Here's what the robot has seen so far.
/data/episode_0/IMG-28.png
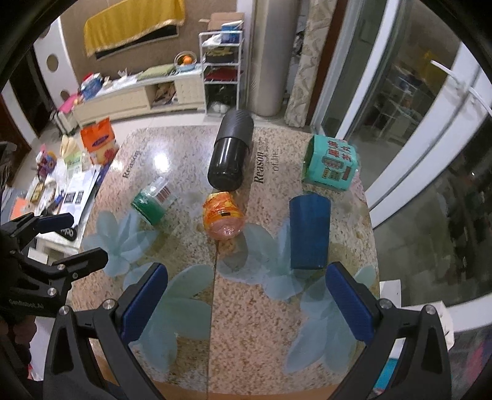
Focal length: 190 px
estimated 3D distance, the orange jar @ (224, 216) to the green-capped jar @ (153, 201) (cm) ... 12.9
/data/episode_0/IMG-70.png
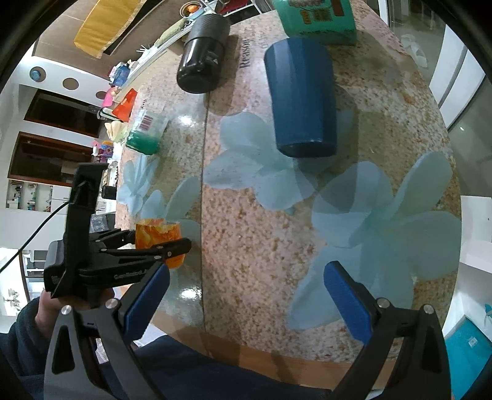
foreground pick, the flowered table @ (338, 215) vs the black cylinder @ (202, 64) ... flowered table
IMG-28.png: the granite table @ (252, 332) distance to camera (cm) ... 26.2
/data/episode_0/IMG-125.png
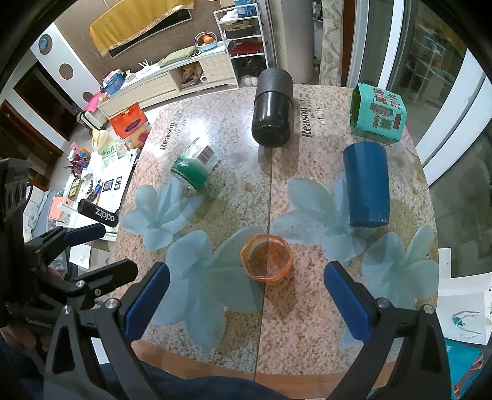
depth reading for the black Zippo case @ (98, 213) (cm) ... 61.8
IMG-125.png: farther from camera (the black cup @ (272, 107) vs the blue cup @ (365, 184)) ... black cup
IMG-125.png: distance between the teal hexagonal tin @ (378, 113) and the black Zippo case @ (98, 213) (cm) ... 95.2
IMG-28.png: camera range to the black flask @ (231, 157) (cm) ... 33.4
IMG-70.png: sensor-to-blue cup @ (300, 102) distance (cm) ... 13.7
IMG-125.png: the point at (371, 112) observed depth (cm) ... 23.4
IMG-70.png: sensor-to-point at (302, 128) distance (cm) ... 14.1
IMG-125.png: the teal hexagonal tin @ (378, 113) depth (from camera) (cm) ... 22.9
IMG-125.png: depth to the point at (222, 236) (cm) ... 30.0
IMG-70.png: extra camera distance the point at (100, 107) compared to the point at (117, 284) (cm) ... 199.5
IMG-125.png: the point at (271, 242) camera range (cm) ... 28.2
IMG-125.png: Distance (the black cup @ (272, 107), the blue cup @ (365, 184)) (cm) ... 19.3
